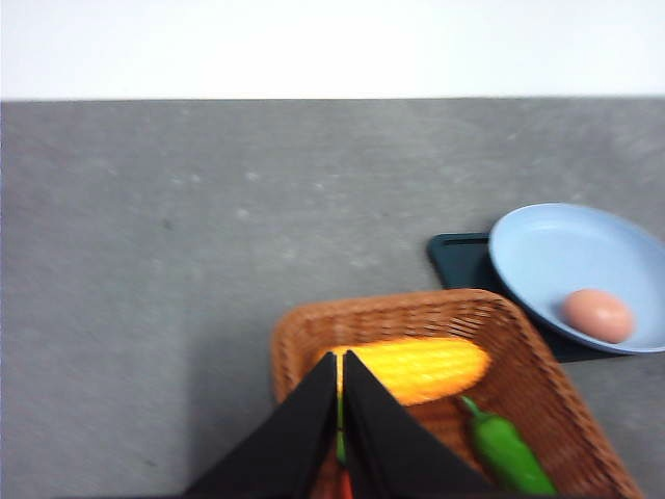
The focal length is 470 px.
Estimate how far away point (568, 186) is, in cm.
66.0
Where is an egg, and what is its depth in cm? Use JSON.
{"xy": [592, 311], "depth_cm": 41.9}
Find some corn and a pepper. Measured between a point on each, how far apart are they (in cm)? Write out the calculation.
Corn: at (421, 369), depth ≈ 33.4 cm
Pepper: at (500, 446), depth ≈ 31.5 cm
Offset in the image plane ≈ 6.7 cm
Depth offset = 33.4 − 31.5 = 1.9 cm
Straight-line distance = √(offset in the image plane² + depth offset²) = √(6.7² + 1.9²) = 7.0 cm
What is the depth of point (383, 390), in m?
0.101
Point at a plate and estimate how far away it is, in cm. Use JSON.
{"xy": [553, 250], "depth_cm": 53.9}
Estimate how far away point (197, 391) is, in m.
0.364
